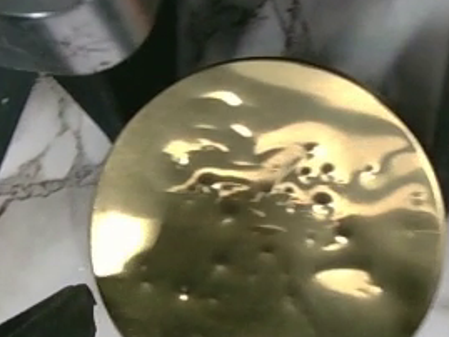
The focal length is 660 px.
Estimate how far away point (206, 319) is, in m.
0.15
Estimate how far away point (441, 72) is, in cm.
21.0
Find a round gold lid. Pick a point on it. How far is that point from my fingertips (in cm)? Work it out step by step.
Where the fingertips would meet: at (278, 302), depth: about 14.9 cm
Round gold lid: at (269, 212), depth: about 14.8 cm
Forward = object depth - fingertip depth = 14.8 - 14.9 = -0.1 cm
Right of the fingertips: about -0.2 cm
Down from the fingertips: about -2.0 cm
Straight-line distance = sqrt(forward^2 + right^2 + down^2) = sqrt((-0.1)^2 + (-0.2)^2 + (-2.0)^2) = 2.0 cm
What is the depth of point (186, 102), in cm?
14.8
